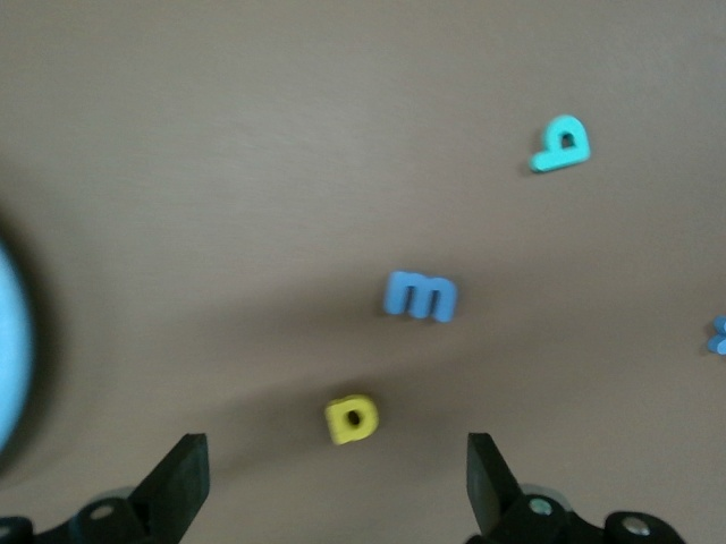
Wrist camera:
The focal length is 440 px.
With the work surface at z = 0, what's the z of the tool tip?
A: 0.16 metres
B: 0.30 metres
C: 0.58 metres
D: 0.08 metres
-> D
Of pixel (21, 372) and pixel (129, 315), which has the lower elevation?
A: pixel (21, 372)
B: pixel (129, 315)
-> B
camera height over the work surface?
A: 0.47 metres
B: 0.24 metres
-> B
